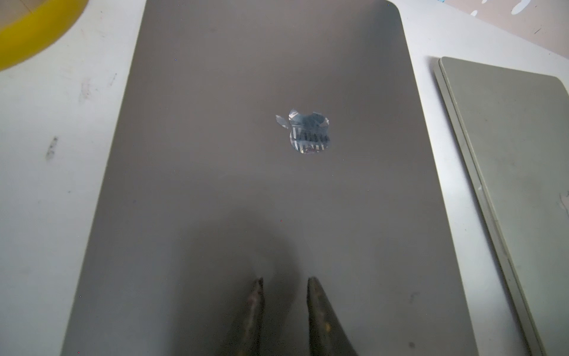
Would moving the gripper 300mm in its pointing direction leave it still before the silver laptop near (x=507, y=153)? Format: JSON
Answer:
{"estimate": false}
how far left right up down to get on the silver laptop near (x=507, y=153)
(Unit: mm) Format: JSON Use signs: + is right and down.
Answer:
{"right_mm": 206, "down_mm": -21}
